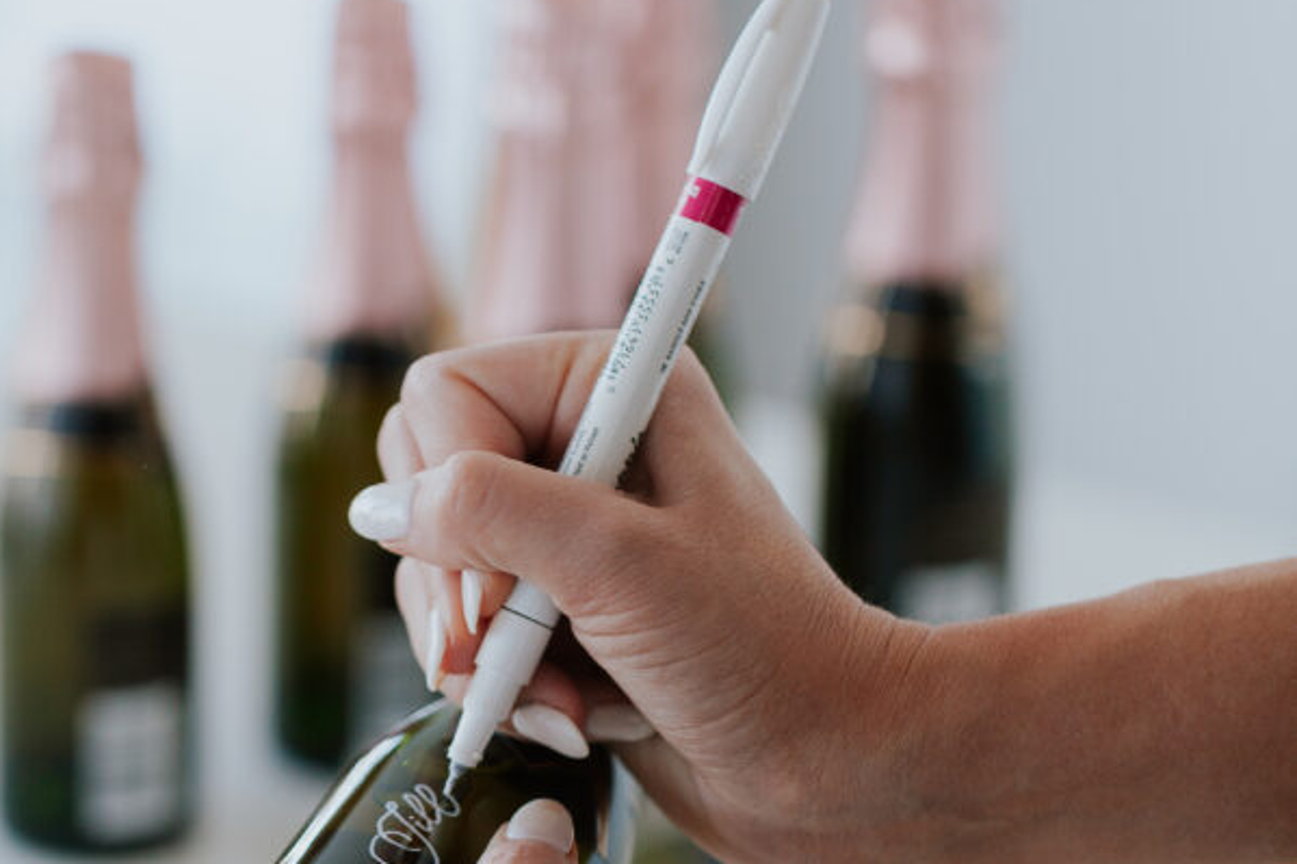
measured distance the background bottle at (89,512) to the pen cap at (758,87) (inches): 13
3D dist the white paint pen at (659,317) to pixel (46,457) (inches): 12
the background bottle at (89,512) depth estimate (inches): 36
the white paint pen at (659,317) camera range (inches): 25
